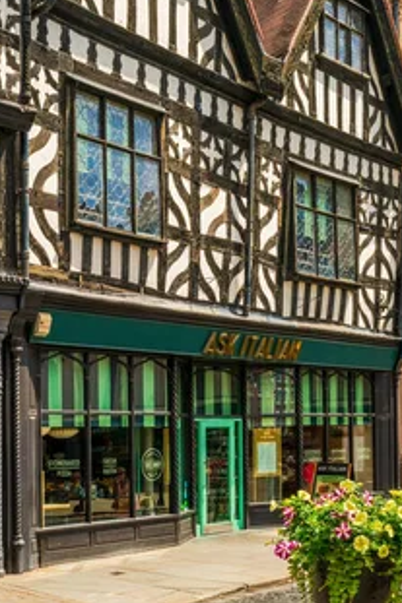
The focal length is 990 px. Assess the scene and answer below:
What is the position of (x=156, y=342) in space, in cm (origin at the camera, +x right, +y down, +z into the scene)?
(-67, 61, 1489)

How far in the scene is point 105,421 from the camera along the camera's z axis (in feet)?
46.7

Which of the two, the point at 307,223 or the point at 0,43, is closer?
the point at 0,43

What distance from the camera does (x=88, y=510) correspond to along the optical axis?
13811mm

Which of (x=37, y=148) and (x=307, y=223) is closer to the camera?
(x=37, y=148)

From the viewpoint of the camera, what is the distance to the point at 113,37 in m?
14.4

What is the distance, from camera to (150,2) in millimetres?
15064

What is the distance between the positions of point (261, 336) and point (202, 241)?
213cm

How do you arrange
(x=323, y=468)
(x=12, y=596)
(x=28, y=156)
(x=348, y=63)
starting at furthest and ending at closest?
(x=348, y=63) → (x=323, y=468) → (x=28, y=156) → (x=12, y=596)

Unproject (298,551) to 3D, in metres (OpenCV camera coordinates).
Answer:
(0.40, 1.03, 4.12)

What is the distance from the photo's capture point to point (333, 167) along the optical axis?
19247mm

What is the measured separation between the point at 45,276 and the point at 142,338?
2137mm

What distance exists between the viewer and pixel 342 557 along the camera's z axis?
3.96 meters

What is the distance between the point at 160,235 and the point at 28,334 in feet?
10.1

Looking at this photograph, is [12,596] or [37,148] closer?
[12,596]

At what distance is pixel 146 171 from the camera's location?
15.0m

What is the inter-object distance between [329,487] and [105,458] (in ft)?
32.4

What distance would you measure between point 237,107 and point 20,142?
5.06 metres

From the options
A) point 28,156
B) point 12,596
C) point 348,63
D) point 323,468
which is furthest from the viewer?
point 348,63

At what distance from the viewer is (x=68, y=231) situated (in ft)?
44.7

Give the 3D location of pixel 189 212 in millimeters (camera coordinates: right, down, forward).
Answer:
(-187, -1409, 15699)

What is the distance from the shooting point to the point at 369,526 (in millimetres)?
3970

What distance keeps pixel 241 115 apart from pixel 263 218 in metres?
1.80
